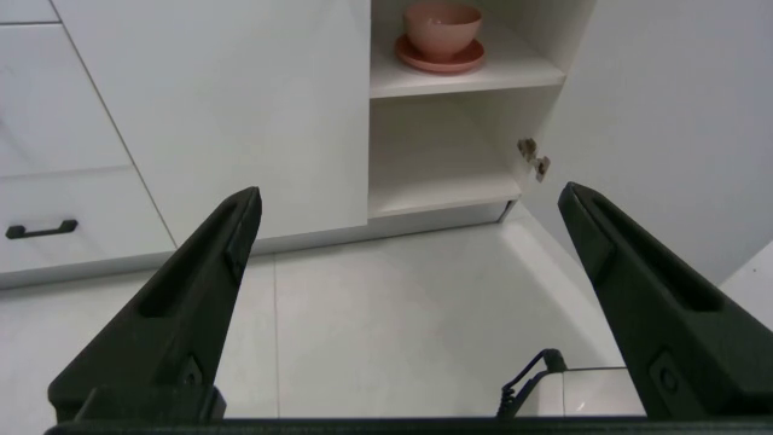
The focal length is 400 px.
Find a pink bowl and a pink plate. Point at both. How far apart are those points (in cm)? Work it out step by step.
Pink bowl: pixel (433, 34), depth ~ 63.2 cm
Pink plate: pixel (468, 58), depth ~ 66.5 cm
Offset across the image ~ 6.9 cm
Depth offset = 66.5 - 63.2 = 3.3 cm
Straight-line distance = sqrt(offset across the image**2 + depth offset**2) = sqrt(6.9**2 + 3.3**2) = 7.6 cm
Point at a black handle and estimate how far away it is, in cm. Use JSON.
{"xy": [68, 228], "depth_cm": 62.3}
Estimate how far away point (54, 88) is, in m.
0.495
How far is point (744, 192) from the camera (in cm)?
46.6
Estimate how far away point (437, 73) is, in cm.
65.5
